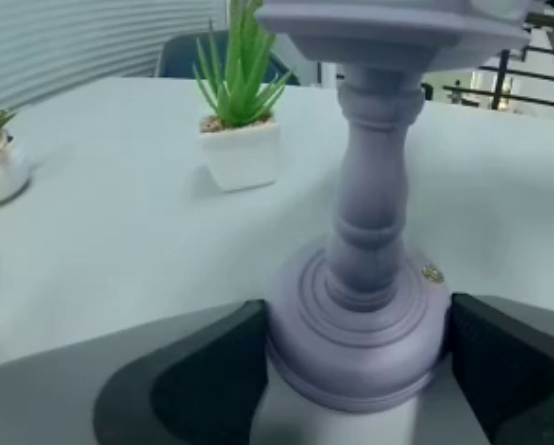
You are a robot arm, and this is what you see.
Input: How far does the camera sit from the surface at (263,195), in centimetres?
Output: About 19.8 centimetres from the camera.
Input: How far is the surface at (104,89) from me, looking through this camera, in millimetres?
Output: Roughly 519 millimetres.
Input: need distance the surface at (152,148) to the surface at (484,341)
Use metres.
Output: ~0.299 metres
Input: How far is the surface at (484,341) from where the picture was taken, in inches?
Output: Looks like 2.6 inches.
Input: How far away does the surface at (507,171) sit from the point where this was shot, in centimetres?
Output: It's roughly 17.9 centimetres from the lens.
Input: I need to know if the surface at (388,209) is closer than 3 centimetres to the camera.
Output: no
